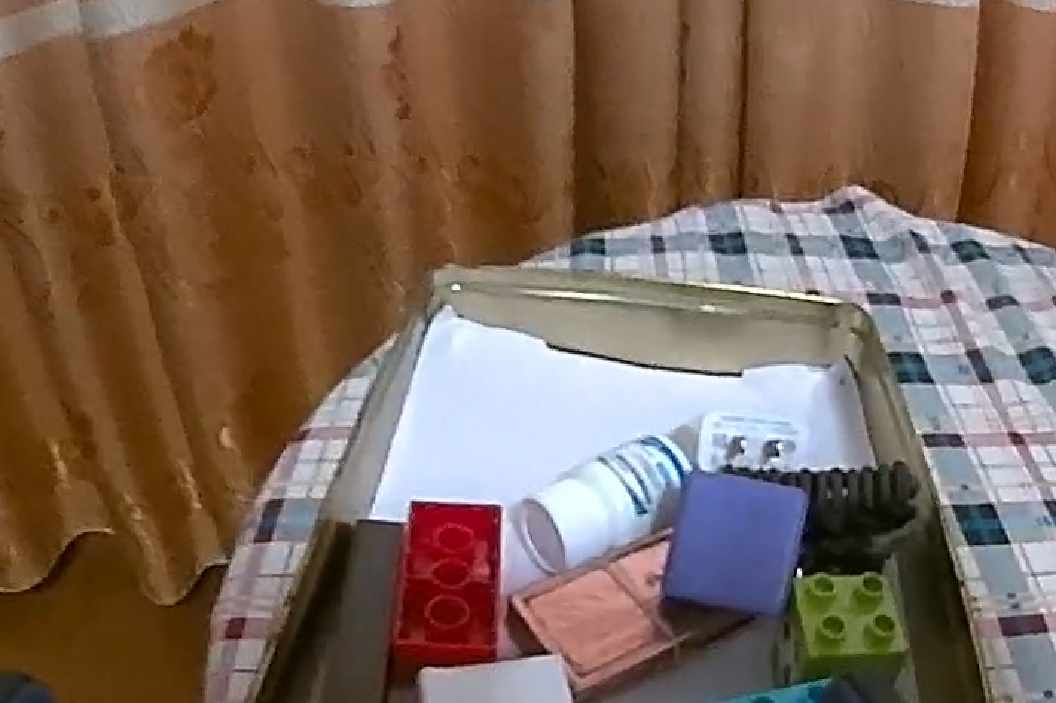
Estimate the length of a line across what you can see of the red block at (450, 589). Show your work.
Actual size ≈ 3.1 cm
Edges: (400, 587), (499, 591)
Apparent size = sqrt((499 - 400)^2 + (591 - 587)^2) = 99 px
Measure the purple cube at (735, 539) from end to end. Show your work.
Actual size ≈ 4.0 cm
Edges: (722, 609), (747, 476)
Apparent size = sqrt((747 - 722)^2 + (609 - 476)^2) = 135 px
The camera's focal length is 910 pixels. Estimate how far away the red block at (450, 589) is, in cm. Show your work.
Distance from the camera = focal length * actual size / apparent size = 910 * 3.1 / 99 = 28.5 cm
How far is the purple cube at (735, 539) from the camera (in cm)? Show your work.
Distance from the camera = focal length * actual size / apparent size = 910 * 4.0 / 135 = 27.0 cm
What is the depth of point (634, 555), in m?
0.291
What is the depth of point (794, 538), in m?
0.254
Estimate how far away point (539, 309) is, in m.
0.405
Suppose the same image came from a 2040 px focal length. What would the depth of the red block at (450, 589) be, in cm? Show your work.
Distance from the camera = focal length * actual size / apparent size = 2040 * 3.1 / 99 = 63.9 cm
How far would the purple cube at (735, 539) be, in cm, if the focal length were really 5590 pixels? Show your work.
Distance from the camera = focal length * actual size / apparent size = 5590 * 4.0 / 135 = 165.6 cm
